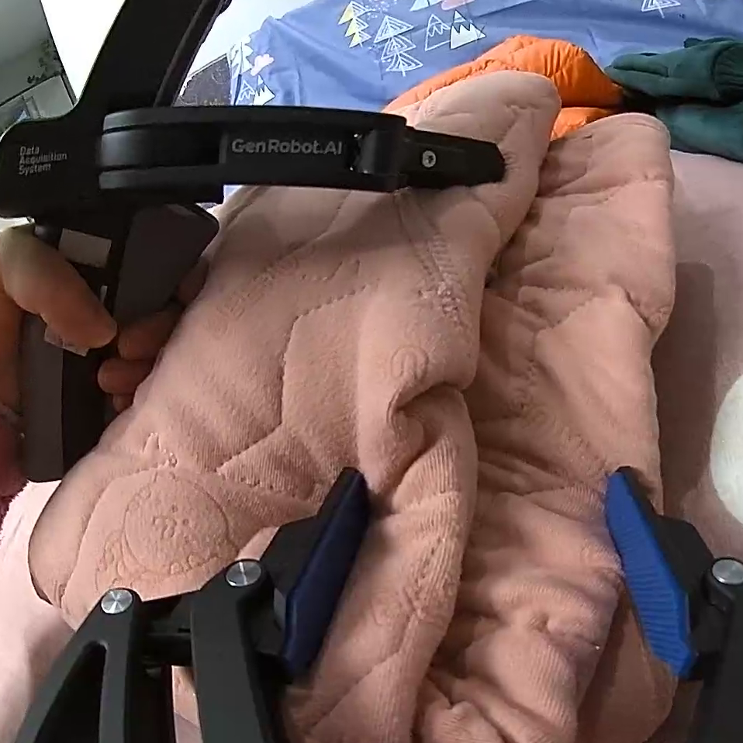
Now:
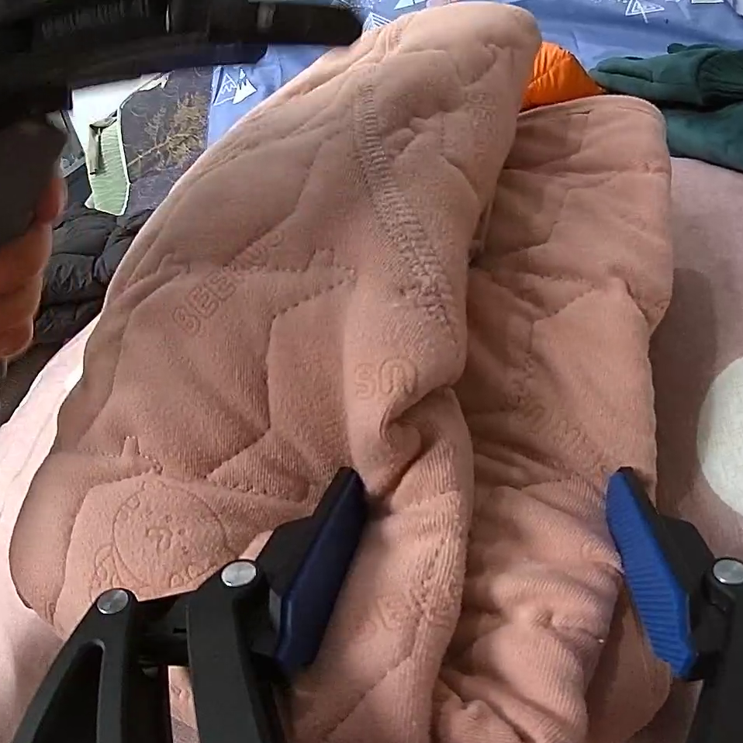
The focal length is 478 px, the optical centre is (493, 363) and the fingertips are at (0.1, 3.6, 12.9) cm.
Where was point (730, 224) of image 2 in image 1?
out of view
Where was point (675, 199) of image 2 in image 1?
[685, 201]
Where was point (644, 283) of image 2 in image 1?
[644, 290]
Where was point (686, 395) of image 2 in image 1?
[698, 404]
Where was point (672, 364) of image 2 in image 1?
[683, 371]
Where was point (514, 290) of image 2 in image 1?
[518, 302]
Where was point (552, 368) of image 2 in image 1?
[554, 376]
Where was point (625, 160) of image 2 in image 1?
[627, 173]
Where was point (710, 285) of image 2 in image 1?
[726, 288]
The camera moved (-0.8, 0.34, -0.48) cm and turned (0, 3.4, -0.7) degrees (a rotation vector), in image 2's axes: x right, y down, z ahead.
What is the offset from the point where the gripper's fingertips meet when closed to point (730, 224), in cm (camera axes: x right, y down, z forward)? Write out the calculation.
Match in image 1: out of view, so can't triangulate
Estimated depth ≈ 21.7 cm
Right of the camera ≈ 12.2 cm
Down from the camera ≈ -7.1 cm
From the fingertips = (right, down, depth) − fingertips = (12.2, -7.1, 21.7) − (0.1, 3.6, 12.9) = (12.1, -10.7, 8.8) cm
If I closed now, would that point be between the fingertips? no
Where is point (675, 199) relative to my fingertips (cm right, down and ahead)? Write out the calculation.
Match in image 1: (685, 201)
Lens distortion: too large to triangulate
Estimated depth ≈ 24.8 cm
Right of the camera ≈ 10.4 cm
Down from the camera ≈ -9.4 cm
From the fingertips = (right, down, depth) − fingertips = (10.4, -9.4, 24.8) − (0.1, 3.6, 12.9) = (10.3, -13.0, 11.9) cm
If I closed now, would that point be between the fingertips? no
